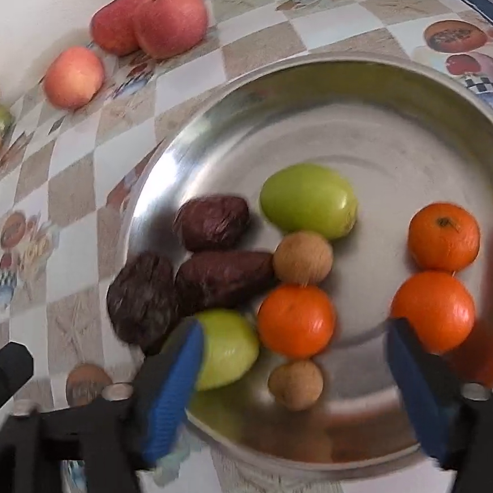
Q: is a 20 mm opening between the fingers wide enough for the orange at <295, 319>? Answer yes or no.
A: No.
Q: In the picture, does the path from the steel bowl at <408, 135> to the orange at <295, 319> go down or up?
A: down
Q: Moving the steel bowl at <408, 135> toward the small brown fruit at <301, 260>: is that a move to the left or to the right in this view?
A: left
Q: Would the small brown fruit at <301, 260> be narrow enough for fingers opened to 18 mm? Answer yes or no.
A: No.
Q: To place the small brown fruit at <301, 260> at the steel bowl at <408, 135>, would a person move it down or up in the picture?
A: up
